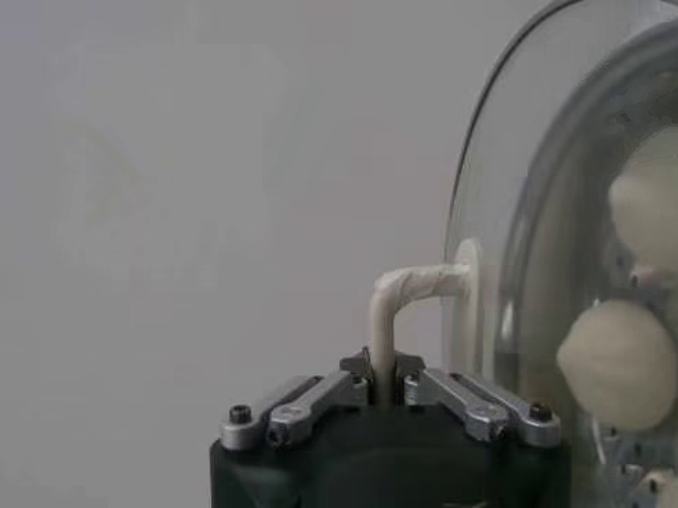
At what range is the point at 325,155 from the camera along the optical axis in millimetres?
521

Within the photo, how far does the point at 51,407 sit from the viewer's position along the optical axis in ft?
1.648

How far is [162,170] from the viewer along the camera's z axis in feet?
1.730

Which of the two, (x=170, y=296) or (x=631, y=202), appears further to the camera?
(x=170, y=296)

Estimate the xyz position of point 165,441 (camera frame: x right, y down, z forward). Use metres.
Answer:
(-0.188, 0.202, 0.493)

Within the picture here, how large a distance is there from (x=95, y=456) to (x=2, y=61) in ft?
1.546

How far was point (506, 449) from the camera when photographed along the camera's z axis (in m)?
0.142

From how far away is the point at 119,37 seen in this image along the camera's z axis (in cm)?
54.6

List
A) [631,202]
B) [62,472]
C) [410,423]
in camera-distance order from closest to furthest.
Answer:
[410,423] → [631,202] → [62,472]

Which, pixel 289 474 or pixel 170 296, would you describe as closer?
pixel 289 474

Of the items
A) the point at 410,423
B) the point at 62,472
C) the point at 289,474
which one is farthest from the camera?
the point at 62,472

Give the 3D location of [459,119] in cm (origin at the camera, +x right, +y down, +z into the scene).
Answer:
(13.9, -15.5, 52.0)

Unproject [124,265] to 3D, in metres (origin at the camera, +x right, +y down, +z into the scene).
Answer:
(-0.241, 0.013, 0.517)

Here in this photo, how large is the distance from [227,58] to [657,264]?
0.488 m

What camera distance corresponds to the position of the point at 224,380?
499mm

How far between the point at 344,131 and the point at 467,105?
0.478 feet

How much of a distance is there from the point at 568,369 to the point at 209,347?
368mm

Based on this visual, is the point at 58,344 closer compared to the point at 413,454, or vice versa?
the point at 413,454

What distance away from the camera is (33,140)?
539 millimetres

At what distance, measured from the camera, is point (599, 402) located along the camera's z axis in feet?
0.829

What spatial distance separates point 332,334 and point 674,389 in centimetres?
32.5

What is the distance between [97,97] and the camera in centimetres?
54.0

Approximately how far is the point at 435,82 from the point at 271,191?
0.751 feet
